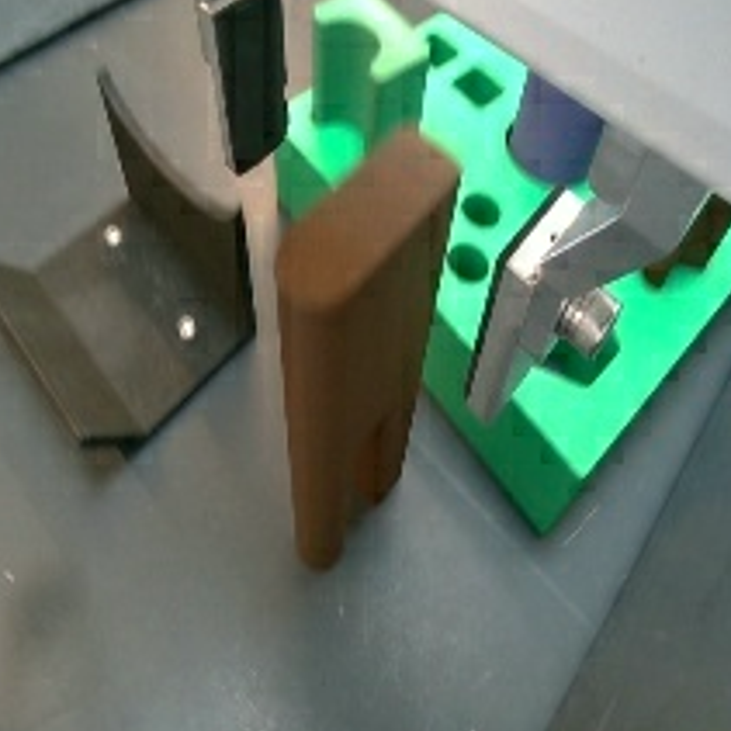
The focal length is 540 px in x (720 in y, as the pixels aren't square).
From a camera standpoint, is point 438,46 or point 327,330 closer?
point 327,330

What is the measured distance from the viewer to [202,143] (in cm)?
38.2

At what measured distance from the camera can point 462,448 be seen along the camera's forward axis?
0.292 metres

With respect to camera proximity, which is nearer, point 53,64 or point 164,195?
point 164,195

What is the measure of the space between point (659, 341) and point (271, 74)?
0.212 metres

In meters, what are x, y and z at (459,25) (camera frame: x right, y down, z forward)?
(0.066, -0.179, 0.379)

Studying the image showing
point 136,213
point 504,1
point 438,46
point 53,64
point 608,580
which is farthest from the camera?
point 53,64

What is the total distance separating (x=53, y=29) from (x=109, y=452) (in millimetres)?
304

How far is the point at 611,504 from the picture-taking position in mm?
284

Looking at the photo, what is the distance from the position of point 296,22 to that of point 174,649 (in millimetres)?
387

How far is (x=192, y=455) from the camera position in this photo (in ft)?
0.912

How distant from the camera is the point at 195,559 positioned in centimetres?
25.5

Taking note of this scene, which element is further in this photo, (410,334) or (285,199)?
(285,199)

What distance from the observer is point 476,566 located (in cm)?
26.5

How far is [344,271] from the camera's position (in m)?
0.139

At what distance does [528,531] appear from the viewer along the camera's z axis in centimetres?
27.4

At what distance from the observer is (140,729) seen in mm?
223

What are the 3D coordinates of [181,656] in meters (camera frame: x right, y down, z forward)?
(-0.082, 0.097, 0.237)

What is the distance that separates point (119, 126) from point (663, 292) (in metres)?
0.302

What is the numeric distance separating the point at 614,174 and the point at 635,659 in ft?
0.624

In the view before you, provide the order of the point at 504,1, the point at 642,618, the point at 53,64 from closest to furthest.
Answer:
1. the point at 504,1
2. the point at 642,618
3. the point at 53,64

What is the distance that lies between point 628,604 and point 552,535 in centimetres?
4.0

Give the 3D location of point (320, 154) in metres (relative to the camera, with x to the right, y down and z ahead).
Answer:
(-0.026, -0.092, 0.310)
